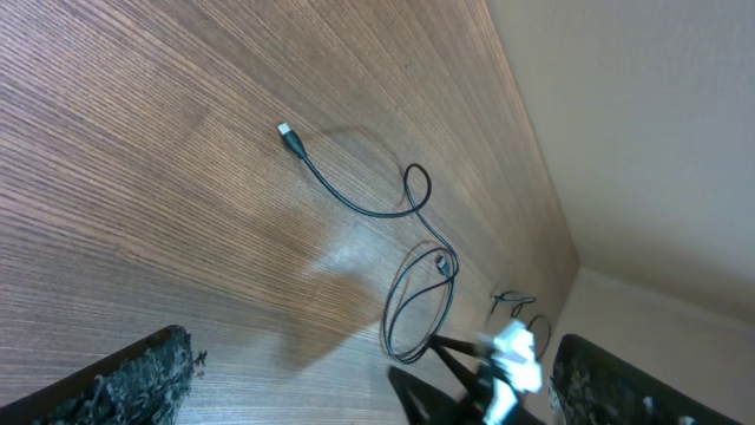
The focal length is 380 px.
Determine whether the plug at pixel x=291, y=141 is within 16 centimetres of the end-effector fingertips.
Nope.
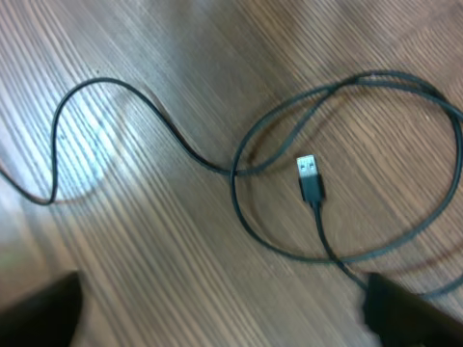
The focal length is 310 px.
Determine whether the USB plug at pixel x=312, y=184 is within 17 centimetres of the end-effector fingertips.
Yep.
